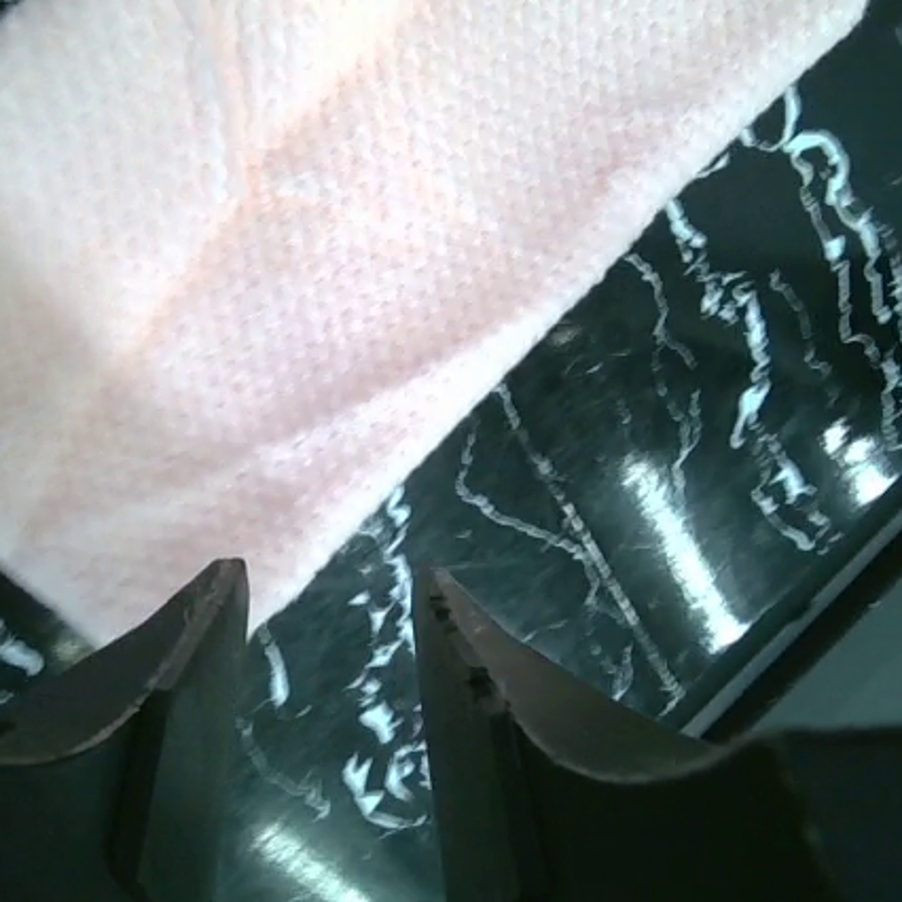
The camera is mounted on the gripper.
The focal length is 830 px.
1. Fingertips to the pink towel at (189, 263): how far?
77 mm
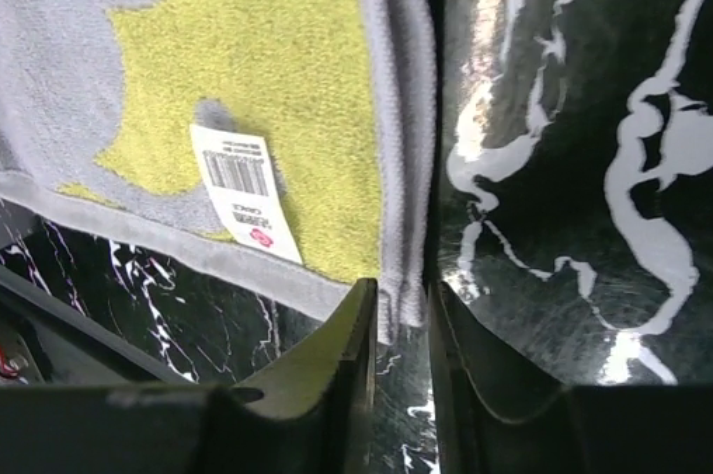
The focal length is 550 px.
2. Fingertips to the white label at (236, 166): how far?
66 mm
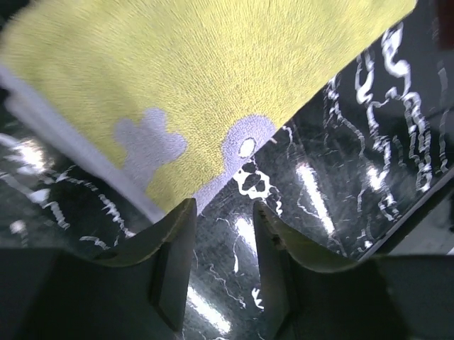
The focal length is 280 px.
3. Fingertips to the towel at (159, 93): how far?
68 mm
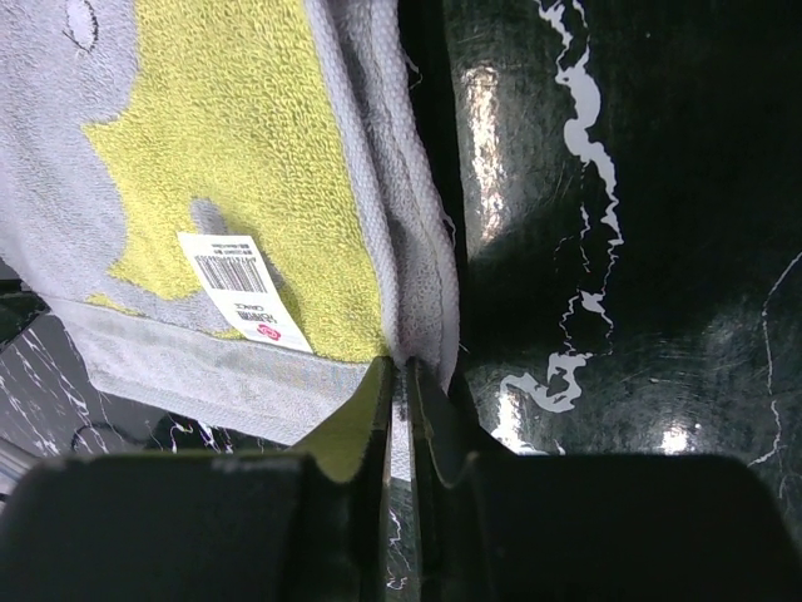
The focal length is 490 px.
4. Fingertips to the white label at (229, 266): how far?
64 mm
